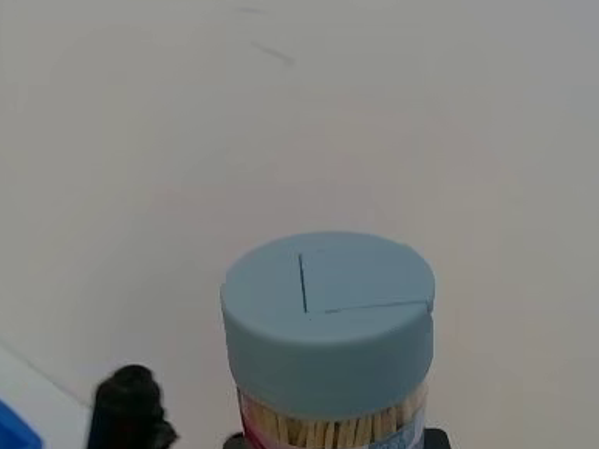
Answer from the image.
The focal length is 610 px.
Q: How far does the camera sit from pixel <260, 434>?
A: ~5.1in
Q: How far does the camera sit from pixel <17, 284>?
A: ~23.8in
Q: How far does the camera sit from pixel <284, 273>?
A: ~5.3in
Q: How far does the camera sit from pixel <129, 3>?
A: ~19.5in
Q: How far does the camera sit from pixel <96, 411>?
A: ~13.3in
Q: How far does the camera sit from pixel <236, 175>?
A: ~17.9in
